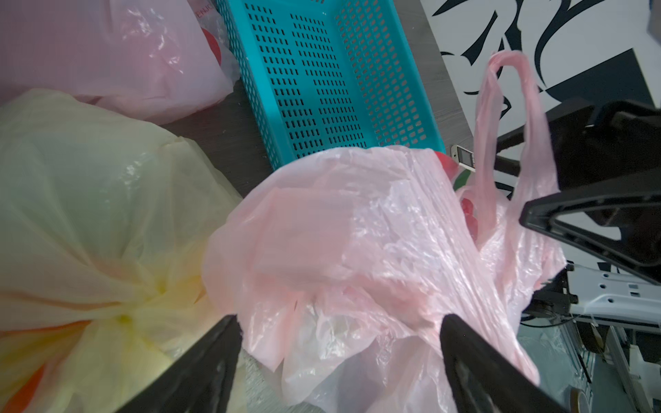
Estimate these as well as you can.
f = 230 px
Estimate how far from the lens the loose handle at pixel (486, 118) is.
173 mm

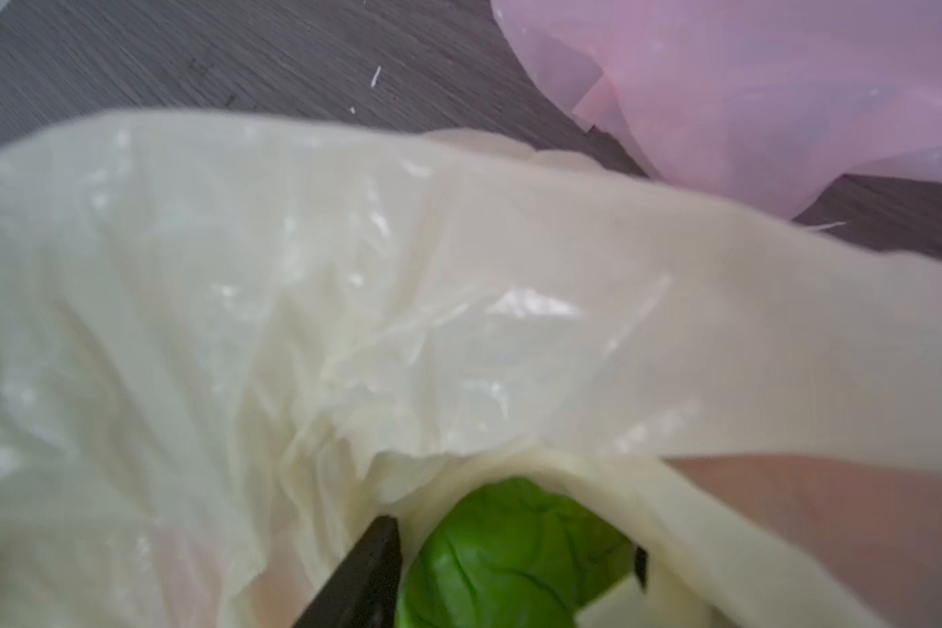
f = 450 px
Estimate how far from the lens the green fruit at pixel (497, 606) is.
85 mm

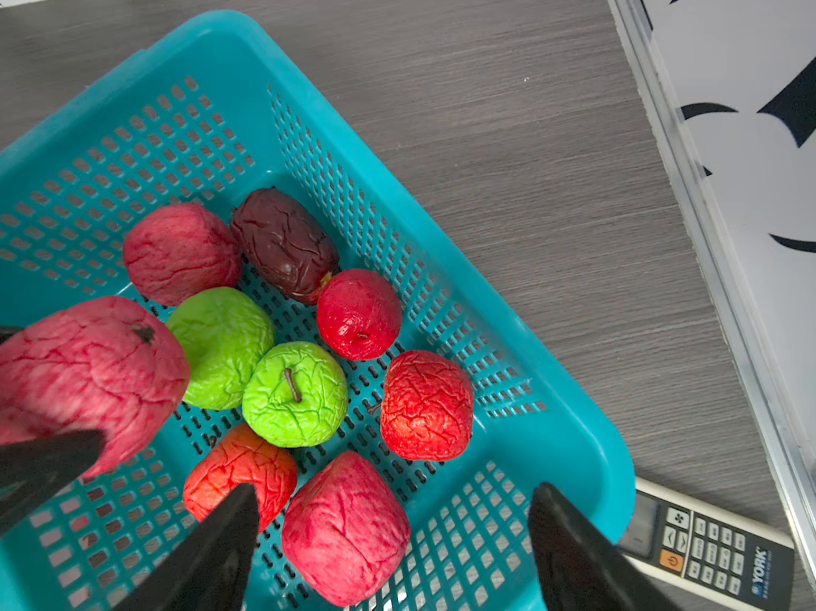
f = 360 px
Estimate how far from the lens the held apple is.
125 mm

